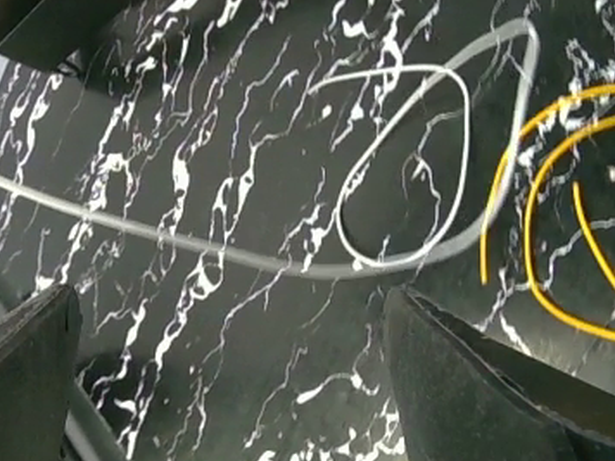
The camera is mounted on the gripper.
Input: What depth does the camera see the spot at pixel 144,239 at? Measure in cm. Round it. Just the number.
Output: 46
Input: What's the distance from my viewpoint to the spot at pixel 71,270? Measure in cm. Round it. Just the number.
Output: 51
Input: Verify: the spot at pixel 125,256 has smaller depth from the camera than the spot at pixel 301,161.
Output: no
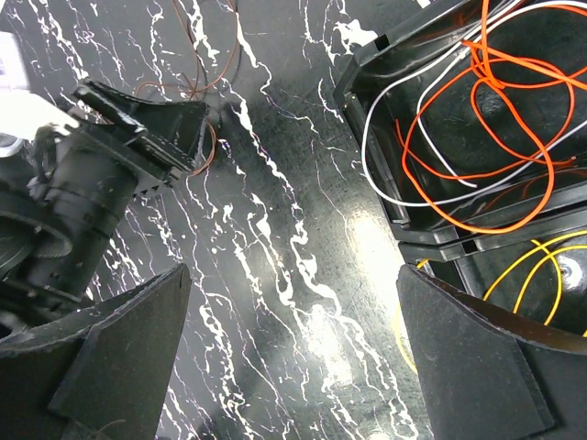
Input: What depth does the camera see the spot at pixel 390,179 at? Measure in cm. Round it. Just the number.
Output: 25
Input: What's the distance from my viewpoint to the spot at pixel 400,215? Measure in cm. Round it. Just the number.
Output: 25
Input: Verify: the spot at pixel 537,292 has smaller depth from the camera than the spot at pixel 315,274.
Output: yes
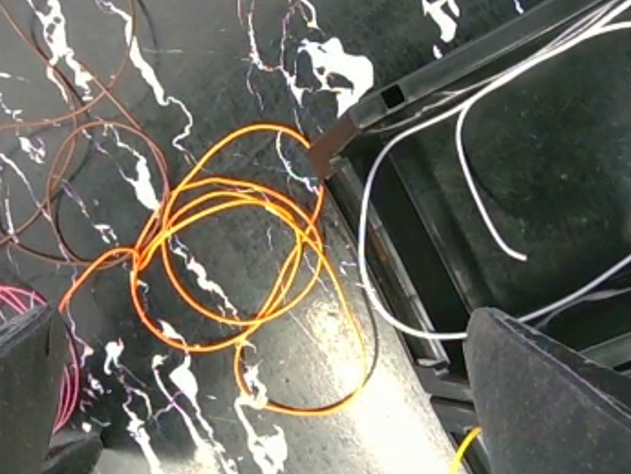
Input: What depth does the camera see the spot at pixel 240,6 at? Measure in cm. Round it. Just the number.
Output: 35
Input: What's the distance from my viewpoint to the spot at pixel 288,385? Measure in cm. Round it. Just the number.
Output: 38
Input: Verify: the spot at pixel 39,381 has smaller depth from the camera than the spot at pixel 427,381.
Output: yes
